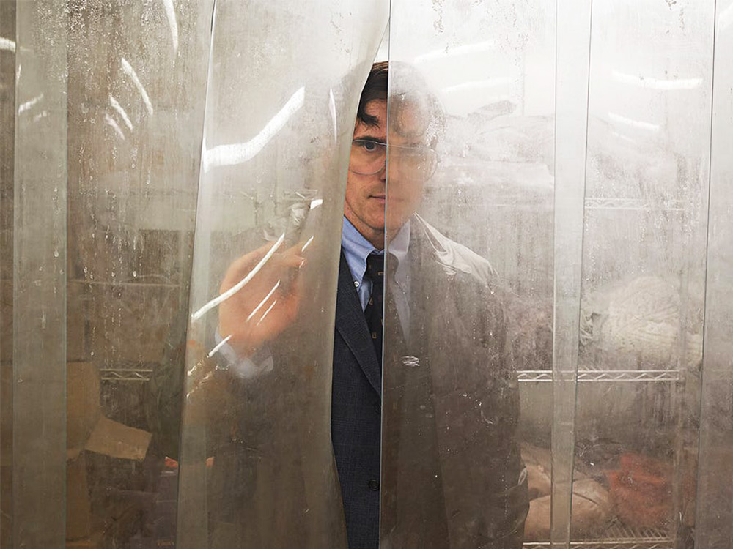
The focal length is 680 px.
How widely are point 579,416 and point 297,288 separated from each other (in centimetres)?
52

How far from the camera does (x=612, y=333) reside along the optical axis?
1145 mm

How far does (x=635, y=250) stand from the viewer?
44.9 inches

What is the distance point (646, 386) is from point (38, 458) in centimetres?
100

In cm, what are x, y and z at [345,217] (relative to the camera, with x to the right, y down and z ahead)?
(-4, -11, 135)

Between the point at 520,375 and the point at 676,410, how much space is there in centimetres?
29

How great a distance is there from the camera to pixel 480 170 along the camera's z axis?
43.5 inches

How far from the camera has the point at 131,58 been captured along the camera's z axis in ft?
3.54

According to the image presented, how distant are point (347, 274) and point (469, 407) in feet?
1.10

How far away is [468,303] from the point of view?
43.8 inches

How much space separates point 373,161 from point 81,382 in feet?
2.11

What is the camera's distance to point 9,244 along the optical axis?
1076mm

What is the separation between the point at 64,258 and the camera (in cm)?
108

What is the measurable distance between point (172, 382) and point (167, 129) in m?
0.41

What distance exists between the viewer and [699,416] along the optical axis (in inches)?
45.8

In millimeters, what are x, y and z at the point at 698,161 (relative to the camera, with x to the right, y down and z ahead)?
(555, -190, 1146)

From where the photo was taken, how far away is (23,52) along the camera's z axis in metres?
1.06

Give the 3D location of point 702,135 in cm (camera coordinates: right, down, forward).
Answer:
(56, -23, 114)
